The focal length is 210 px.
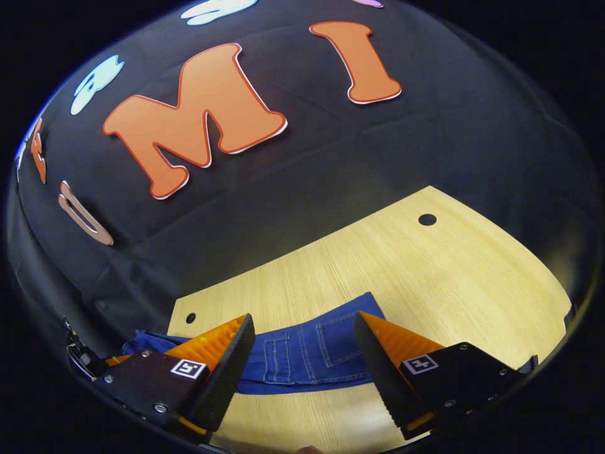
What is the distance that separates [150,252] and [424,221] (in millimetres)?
827

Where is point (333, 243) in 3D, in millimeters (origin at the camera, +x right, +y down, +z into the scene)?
(90, 53, 586)

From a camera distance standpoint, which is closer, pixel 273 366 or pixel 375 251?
pixel 273 366

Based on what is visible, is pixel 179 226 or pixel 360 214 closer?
pixel 179 226

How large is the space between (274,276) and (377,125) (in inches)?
21.57

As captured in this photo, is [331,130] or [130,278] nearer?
[331,130]

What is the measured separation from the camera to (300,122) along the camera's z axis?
372 mm

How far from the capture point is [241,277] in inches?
25.30

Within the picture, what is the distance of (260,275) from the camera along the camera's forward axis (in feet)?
2.007

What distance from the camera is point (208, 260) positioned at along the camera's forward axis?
58.4cm

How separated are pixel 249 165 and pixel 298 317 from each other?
40.9 cm

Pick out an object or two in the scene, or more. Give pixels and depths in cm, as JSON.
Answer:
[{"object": "denim", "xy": [302, 354], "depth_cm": 31.4}]

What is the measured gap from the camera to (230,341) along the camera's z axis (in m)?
0.101

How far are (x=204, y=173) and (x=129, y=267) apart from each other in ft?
1.788

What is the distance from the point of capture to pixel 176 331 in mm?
542

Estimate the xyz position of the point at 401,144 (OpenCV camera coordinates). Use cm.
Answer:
(26.5, -25.3, 45.4)

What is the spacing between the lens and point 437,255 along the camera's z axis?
1.265ft

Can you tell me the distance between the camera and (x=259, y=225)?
535 mm
